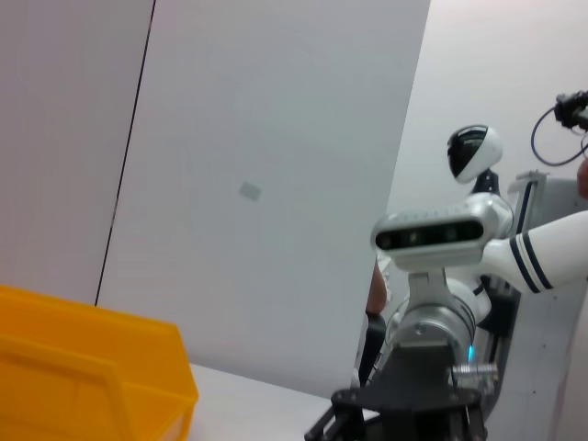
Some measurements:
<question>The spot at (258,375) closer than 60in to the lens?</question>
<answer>yes</answer>
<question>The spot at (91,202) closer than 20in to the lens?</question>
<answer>no</answer>
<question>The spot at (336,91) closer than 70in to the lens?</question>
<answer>yes</answer>
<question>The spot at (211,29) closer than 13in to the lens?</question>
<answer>no</answer>
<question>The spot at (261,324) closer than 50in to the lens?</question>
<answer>yes</answer>
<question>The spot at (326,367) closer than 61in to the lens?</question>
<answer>yes</answer>
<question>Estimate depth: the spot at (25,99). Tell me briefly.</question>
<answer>The distance from the camera to the spot at (25,99) is 33.6in.</answer>
